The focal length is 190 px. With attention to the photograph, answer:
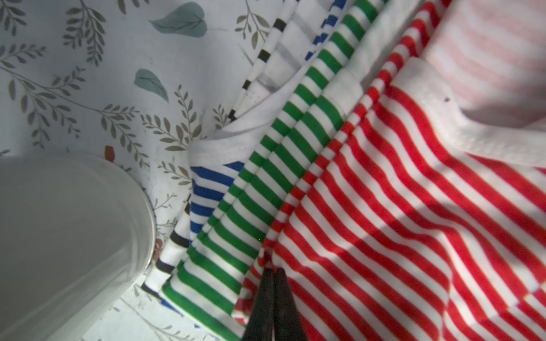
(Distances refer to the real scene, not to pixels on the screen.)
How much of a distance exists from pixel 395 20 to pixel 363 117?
4.2 cm

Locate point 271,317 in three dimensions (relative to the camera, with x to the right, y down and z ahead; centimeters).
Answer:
(0.0, 4.8, 6.6)

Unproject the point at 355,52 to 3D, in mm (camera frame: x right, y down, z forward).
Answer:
(38, -51, 87)

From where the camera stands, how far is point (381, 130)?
0.277 feet

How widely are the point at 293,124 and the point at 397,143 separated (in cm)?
4.6

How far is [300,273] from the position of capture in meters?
0.09

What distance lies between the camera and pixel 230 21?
0.373 feet

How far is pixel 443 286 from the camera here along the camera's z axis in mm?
85

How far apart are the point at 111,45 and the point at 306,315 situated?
174 mm

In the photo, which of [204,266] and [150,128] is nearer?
[204,266]

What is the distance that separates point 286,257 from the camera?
0.284 ft

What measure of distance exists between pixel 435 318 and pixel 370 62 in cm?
10.8

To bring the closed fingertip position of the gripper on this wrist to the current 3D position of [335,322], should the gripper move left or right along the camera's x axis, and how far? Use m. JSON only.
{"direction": "right", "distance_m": 0.029}

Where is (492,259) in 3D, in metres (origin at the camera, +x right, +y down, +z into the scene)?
(0.103, 0.039, 0.090)

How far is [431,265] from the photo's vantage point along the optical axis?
3.39 inches

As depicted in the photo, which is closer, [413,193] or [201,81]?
[413,193]

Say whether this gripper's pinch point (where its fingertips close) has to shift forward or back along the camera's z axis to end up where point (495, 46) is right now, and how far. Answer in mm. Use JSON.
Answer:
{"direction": "back", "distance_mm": 17}

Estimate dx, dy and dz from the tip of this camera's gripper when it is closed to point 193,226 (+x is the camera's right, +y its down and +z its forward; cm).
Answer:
(-4.2, -2.3, 0.5)

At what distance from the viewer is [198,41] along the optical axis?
114 millimetres

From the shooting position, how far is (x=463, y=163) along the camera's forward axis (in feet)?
0.28

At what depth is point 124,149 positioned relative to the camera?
0.390 feet

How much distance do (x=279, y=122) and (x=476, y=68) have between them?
85 millimetres

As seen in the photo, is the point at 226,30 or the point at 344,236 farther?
the point at 226,30

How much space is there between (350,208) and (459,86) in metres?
0.07

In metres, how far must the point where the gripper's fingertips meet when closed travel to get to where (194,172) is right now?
0.07
